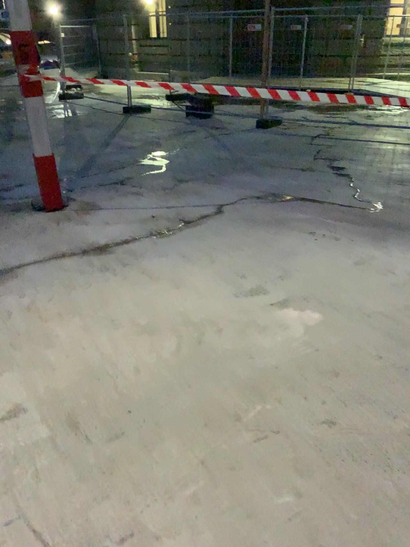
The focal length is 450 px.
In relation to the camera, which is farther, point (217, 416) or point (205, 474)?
point (217, 416)

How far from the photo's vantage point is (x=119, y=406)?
2004mm

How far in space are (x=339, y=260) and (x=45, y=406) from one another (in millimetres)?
2285

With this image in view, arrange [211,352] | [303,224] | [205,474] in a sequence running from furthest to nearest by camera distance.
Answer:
[303,224]
[211,352]
[205,474]

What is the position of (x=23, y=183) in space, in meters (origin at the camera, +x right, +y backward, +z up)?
(-1.92, -4.82, 0.89)

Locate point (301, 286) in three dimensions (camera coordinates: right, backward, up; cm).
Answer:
(64, -301, -12)

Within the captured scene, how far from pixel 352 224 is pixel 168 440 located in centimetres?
291

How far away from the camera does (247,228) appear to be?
399 centimetres

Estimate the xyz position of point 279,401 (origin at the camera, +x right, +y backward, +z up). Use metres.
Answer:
(0.34, -2.03, -0.60)

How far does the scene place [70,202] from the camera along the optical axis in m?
4.55

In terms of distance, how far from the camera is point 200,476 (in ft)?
5.51

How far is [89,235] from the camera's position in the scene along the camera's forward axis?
150 inches

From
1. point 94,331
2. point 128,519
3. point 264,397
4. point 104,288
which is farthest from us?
point 104,288

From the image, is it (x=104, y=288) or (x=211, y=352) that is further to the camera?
(x=104, y=288)

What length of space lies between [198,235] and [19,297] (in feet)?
5.14

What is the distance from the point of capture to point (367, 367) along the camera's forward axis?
2242 millimetres

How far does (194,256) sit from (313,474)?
6.66 feet

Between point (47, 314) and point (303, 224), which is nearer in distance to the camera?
point (47, 314)

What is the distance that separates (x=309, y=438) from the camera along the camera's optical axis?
1.84 m

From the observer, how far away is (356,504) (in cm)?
157

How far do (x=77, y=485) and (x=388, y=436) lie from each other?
123cm

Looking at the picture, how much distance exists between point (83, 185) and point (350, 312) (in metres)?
3.32

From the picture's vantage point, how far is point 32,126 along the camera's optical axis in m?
4.00
